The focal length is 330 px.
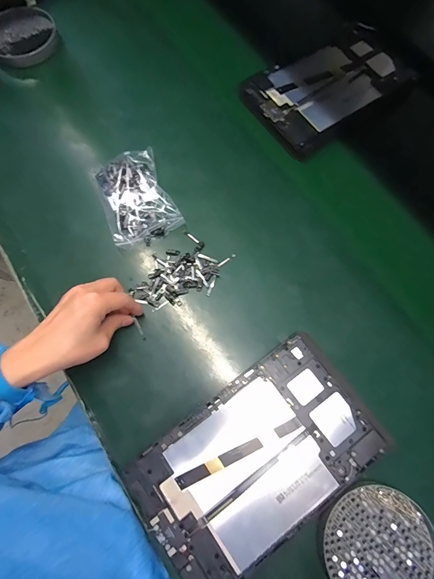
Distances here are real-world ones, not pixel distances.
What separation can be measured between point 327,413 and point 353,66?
531 millimetres

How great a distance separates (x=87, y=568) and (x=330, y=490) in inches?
9.26

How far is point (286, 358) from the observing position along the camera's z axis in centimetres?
37.6

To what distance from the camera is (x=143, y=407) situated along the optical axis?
384mm

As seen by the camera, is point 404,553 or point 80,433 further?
point 80,433

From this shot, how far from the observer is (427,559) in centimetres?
32.9

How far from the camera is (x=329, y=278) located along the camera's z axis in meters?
0.426

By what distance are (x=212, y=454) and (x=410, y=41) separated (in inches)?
39.89

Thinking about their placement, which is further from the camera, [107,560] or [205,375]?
[205,375]

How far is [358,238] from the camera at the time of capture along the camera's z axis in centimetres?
46.6

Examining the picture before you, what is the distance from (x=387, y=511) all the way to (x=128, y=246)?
425 millimetres

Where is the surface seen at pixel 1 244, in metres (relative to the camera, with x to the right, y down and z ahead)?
(-0.297, -0.062, 0.453)

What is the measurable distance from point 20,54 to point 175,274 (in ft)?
1.527

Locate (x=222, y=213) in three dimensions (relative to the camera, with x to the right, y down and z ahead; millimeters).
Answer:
(7, -107, 462)

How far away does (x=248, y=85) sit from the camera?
19.93 inches

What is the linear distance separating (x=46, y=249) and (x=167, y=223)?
6.76 inches

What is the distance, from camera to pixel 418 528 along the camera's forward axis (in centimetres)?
33.9

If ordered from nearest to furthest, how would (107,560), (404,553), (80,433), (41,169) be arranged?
(107,560) → (404,553) → (80,433) → (41,169)

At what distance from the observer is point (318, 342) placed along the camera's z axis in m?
0.400

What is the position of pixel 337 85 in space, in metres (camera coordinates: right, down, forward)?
(0.189, -0.321, 0.516)

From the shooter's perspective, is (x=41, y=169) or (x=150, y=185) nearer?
(x=150, y=185)

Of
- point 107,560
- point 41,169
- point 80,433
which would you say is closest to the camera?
point 107,560

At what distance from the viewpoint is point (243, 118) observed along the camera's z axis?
0.501 meters
